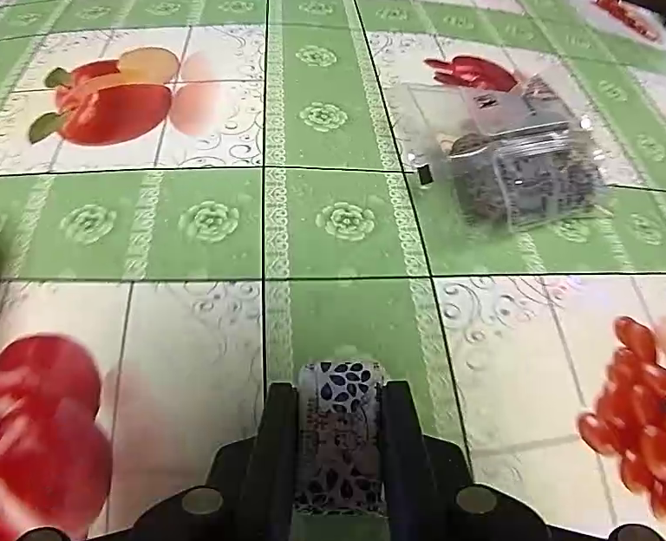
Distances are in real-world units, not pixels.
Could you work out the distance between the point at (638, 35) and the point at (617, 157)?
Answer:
approximately 23.7 centimeters
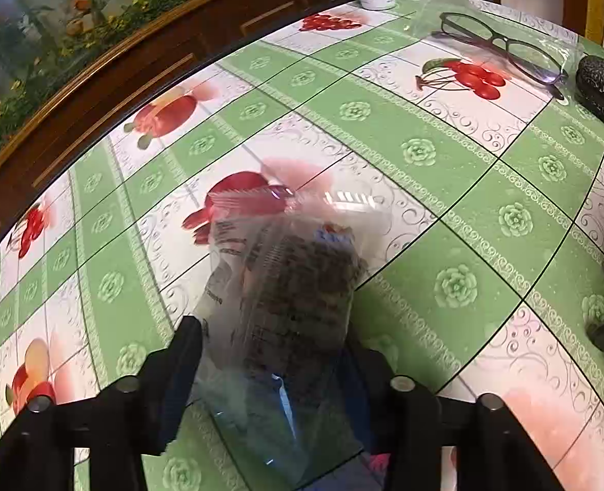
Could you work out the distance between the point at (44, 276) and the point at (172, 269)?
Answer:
approximately 14.8 centimeters
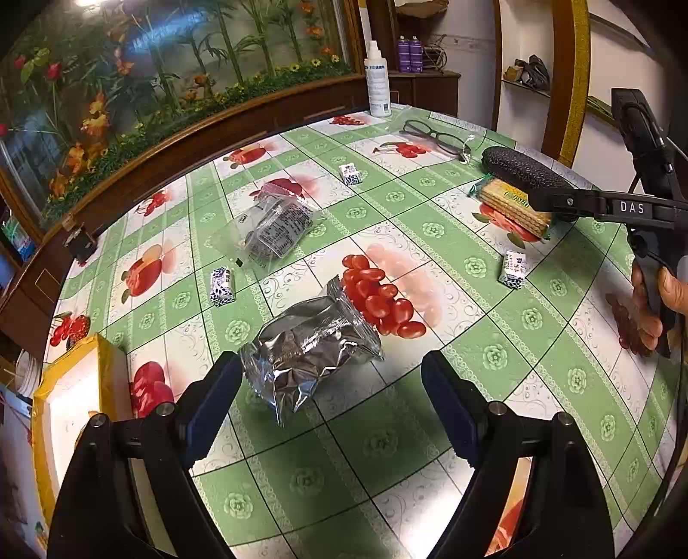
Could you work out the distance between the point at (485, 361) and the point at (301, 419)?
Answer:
approximately 13.0 centimeters
